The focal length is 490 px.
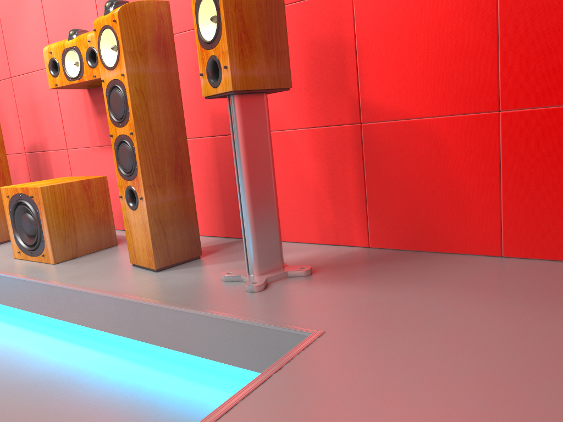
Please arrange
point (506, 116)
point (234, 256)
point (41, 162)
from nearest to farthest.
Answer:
point (506, 116)
point (234, 256)
point (41, 162)

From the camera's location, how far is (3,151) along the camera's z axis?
2.85 meters

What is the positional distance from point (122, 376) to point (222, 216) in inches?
37.9

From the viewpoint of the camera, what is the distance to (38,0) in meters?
2.90

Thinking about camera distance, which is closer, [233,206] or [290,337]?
[290,337]

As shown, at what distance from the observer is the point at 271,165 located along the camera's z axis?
168 centimetres

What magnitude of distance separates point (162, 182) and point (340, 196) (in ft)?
2.37

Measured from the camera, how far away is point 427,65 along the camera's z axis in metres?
1.71

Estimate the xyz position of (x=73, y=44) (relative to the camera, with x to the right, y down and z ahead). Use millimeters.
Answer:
(-1037, -829, 2429)

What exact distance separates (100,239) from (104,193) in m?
0.23

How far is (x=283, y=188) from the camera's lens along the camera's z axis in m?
2.16

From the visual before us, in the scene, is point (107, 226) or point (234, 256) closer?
point (234, 256)

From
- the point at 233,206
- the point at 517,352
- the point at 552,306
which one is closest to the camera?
the point at 517,352

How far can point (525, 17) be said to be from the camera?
1.52m

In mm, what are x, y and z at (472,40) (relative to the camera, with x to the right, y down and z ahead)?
(632, -563, 1613)

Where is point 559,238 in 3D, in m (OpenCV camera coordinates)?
(0.90, 0.09, 1.59)

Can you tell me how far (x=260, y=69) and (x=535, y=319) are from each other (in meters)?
1.05

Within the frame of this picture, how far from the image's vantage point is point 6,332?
213cm

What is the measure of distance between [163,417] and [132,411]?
113mm

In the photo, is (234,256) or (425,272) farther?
(234,256)

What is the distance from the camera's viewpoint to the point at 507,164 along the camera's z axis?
1630mm

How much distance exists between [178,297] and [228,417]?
0.74 metres

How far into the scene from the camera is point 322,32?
1911 millimetres
